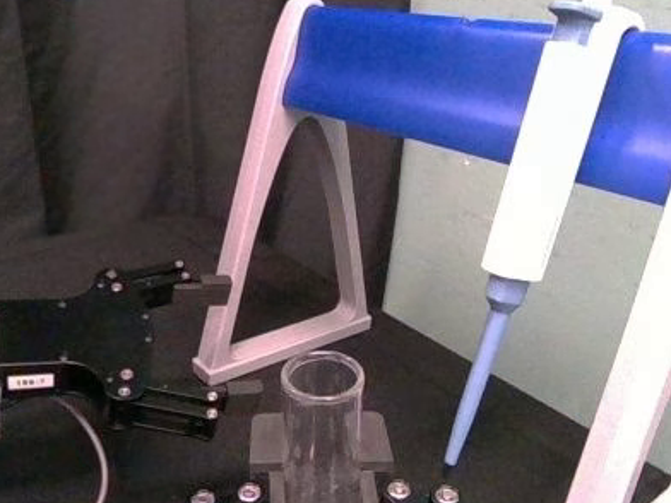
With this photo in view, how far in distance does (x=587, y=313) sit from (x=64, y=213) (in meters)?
0.639

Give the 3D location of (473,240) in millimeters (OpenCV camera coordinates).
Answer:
(191, -16, 969)

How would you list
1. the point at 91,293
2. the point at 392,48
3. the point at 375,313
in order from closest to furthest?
the point at 91,293 → the point at 392,48 → the point at 375,313

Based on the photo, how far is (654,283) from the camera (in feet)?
0.916

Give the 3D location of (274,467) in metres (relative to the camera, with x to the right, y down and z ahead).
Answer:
(-0.013, 0.046, 0.144)

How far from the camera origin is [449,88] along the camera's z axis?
0.369 meters

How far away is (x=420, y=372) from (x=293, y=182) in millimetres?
457

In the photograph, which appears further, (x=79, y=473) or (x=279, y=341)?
(x=279, y=341)

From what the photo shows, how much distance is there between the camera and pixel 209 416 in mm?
328

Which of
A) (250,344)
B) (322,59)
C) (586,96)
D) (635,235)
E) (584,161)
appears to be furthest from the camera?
(635,235)

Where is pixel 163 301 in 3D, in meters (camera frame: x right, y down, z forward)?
(-0.101, 0.030, 0.388)

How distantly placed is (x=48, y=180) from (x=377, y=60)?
0.496 meters

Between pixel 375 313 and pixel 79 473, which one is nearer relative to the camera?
pixel 79 473

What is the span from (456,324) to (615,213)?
33.0 centimetres

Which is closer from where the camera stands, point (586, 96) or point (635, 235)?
point (586, 96)

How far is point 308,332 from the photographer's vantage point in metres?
0.585

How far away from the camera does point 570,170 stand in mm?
299

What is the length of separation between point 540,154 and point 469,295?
0.725m

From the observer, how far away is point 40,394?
32.4cm

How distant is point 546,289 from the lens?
0.879m

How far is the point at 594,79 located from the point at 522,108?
0.051m

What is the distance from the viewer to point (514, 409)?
1.719 feet

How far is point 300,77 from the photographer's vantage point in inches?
17.78
